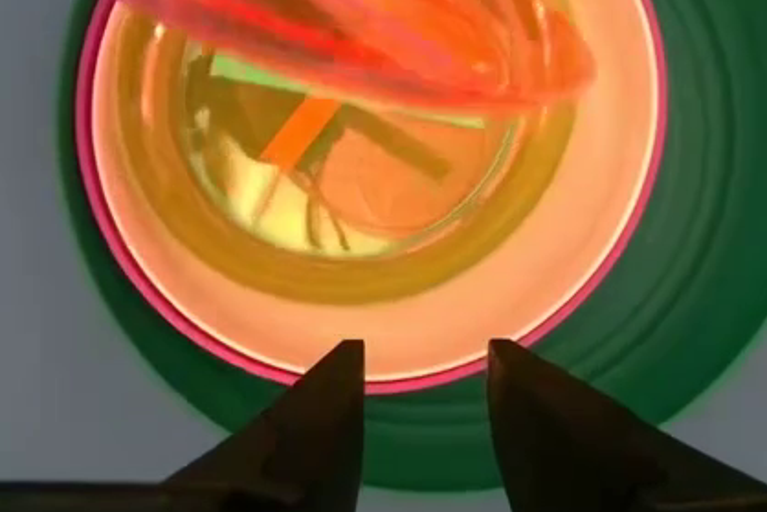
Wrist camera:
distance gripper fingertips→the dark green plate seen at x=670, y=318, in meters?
0.127 m
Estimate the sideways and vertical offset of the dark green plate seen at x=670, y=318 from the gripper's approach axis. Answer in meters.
0.091 m right, 0.031 m down
